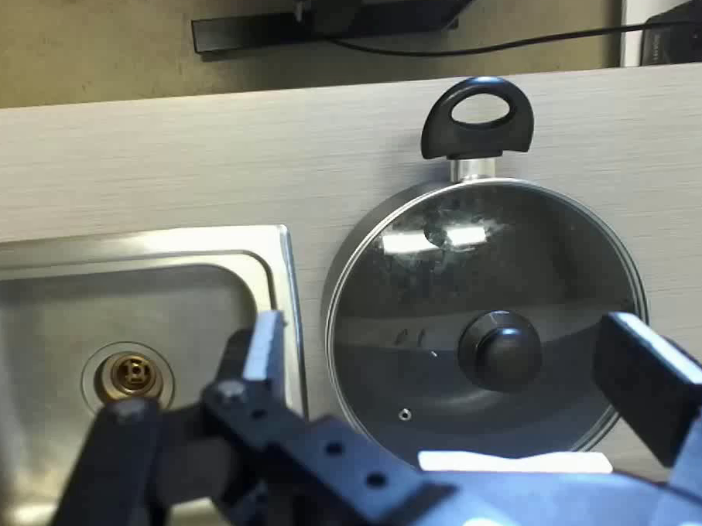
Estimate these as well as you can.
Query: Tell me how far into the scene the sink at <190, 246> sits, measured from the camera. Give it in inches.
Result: about 21.1in
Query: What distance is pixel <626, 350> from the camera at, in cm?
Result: about 14.5cm
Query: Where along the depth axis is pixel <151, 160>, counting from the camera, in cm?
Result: about 52.4cm
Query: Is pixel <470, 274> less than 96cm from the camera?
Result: yes
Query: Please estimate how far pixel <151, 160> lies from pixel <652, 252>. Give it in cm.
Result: about 48.8cm
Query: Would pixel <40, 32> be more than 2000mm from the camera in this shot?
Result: no
